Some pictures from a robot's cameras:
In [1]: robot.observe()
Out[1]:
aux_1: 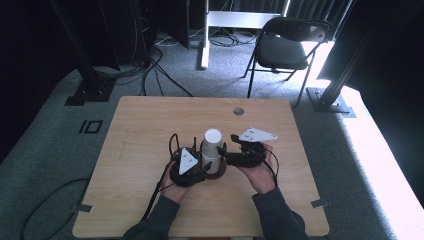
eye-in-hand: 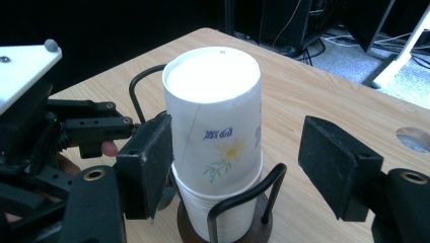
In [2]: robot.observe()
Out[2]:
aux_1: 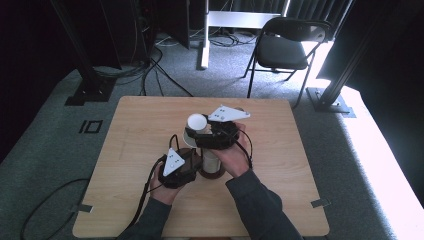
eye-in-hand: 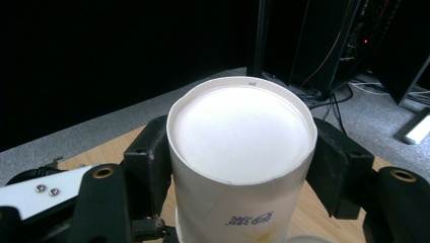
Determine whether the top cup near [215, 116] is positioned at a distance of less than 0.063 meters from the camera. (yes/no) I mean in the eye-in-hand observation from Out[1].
No
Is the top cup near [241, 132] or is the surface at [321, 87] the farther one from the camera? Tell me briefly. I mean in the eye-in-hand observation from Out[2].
The surface at [321, 87], by depth.
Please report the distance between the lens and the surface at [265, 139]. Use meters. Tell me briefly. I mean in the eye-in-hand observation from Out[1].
The surface at [265, 139] sits about 0.338 meters away.
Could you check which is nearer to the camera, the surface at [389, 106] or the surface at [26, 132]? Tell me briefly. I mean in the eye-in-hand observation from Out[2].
the surface at [26, 132]
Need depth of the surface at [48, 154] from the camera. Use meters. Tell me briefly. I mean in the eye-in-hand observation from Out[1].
Maybe 0.152 meters.
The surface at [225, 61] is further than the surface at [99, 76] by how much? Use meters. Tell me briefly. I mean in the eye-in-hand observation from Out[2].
I'd say 0.404 meters.
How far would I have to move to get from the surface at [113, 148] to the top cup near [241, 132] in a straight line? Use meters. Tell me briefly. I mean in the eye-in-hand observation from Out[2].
About 0.447 meters.
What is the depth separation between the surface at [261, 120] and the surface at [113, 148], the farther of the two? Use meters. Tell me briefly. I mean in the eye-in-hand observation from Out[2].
The surface at [113, 148] sits 0.379 meters further back.
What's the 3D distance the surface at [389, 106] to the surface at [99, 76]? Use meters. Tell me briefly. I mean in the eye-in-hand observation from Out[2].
approx 1.867 meters
